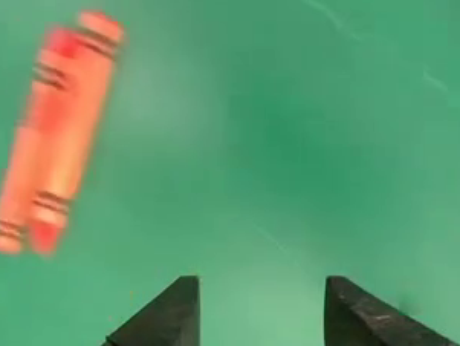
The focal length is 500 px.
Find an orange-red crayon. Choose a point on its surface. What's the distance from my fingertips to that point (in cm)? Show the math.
Where the fingertips would meet: at (273, 304), depth: about 10.9 cm
Orange-red crayon: at (100, 31), depth: about 17.8 cm
Forward = object depth - fingertip depth = 17.8 - 10.9 = 6.9 cm
Right of the fingertips: about -5.5 cm
Down from the fingertips: about -8.6 cm
Distance = sqrt(forward^2 + right^2 + down^2) = sqrt(6.9^2 + (-5.5)^2 + (-8.6)^2) = 12.3 cm
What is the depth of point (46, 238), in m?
0.197
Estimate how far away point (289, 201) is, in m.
0.189
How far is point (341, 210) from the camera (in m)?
0.188
